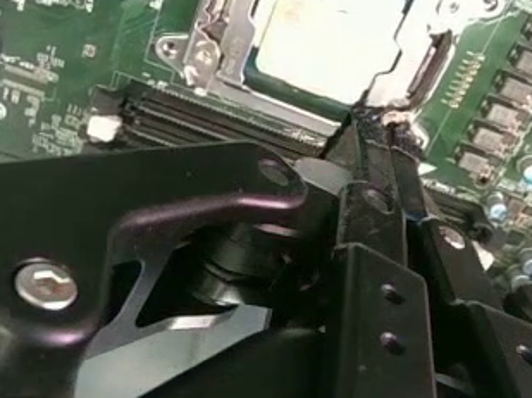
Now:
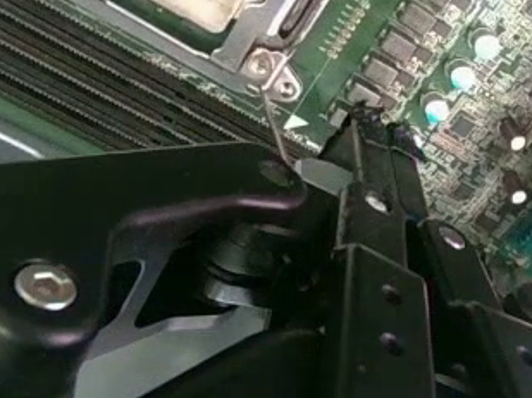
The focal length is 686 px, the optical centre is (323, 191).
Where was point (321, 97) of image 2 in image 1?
[446, 143]
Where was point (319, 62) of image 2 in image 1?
[442, 113]
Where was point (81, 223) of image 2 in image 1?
on the gripper
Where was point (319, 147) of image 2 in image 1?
[448, 187]
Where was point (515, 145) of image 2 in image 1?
out of view
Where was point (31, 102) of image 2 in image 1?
hidden
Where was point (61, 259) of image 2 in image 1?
on the gripper
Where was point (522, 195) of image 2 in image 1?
out of view
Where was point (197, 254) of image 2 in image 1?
on the gripper
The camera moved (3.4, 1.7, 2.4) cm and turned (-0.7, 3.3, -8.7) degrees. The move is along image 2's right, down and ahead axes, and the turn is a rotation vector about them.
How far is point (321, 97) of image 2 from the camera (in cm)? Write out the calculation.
Same point in image 1: (446, 143)
Lens distortion: small
With the camera's turn undone = (446, 143) rotated by (0.7, -3.3, 8.7) degrees = (412, 151)
Disparity in x = 412 − 321 = 91 px
Pixels from centre = 412 − 323 = 89 px
Depth = (focal length × move right − pixels from centre × move ahead) ÷ disparity = (686 × 3.4 − 89 × 2.4) ÷ 91 = (2332.4 − 213.6) ÷ 91 = 2118.8 ÷ 91 = 23.3 cm
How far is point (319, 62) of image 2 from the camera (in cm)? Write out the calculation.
Same point in image 1: (442, 113)
Lens distortion: small
With the camera's turn undone = (442, 113) rotated by (0.7, -3.3, 8.7) degrees = (413, 121)
Disparity in x = 413 − 319 = 94 px
Pixels from centre = 413 − 323 = 90 px
Depth = (focal length × move right − pixels from centre × move ahead) ÷ disparity = (686 × 3.4 − 90 × 2.4) ÷ 94 = (2332.4 − 216) ÷ 94 = 2116.4 ÷ 94 = 22.5 cm
